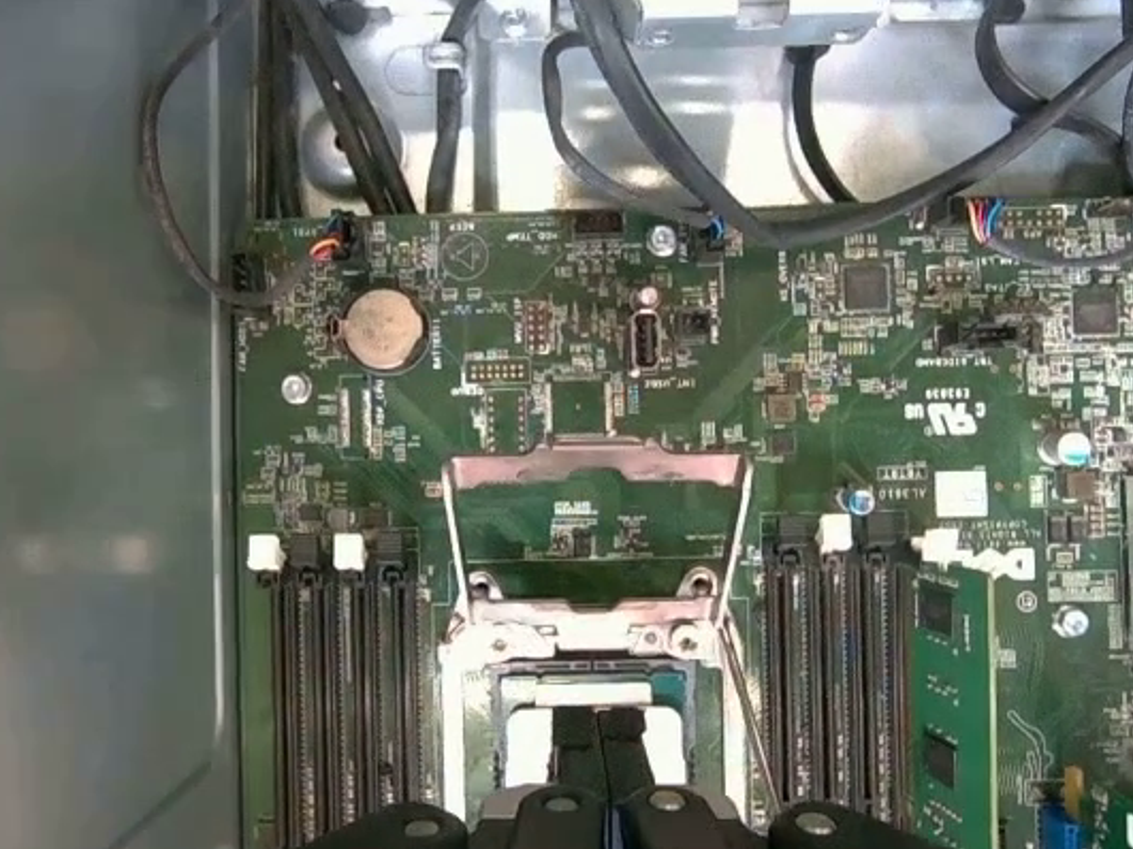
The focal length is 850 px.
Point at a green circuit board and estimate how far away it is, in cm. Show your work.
Location: (901, 365)
Edge pixels: (239, 530), (1122, 552)
Apparent size = sqrt((1122 - 239)**2 + (552 - 530)**2) = 883 px
True size ~ 22.5 cm
Depth = focal length * true size / apparent size = 850 * 22.5 / 883 = 21.7 cm
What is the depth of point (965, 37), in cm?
23.1
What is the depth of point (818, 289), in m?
0.22
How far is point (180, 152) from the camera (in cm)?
19.5
